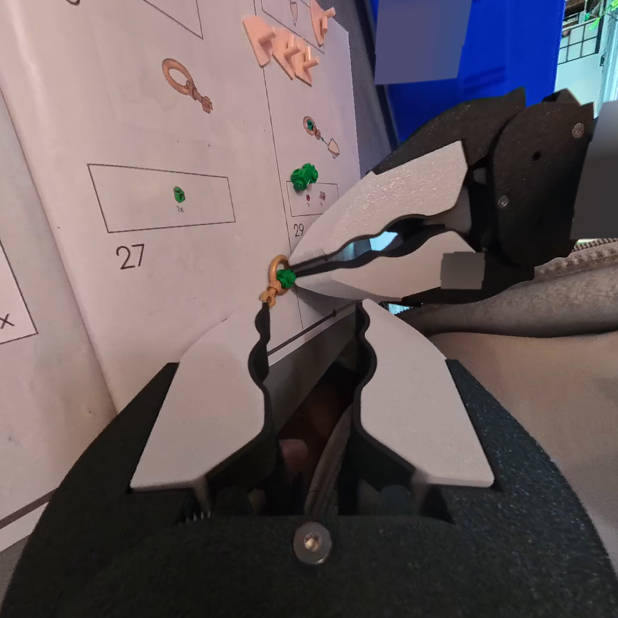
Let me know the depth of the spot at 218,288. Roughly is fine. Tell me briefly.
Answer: Looks like 5 inches.
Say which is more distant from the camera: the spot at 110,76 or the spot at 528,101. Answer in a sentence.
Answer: That would be the spot at 528,101.
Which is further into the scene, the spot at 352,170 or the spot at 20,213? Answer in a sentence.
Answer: The spot at 352,170 is the more distant one.
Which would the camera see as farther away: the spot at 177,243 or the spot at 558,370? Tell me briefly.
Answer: The spot at 558,370, I'd say.
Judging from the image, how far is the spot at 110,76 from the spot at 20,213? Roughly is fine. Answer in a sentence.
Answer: My estimate is 2 inches.
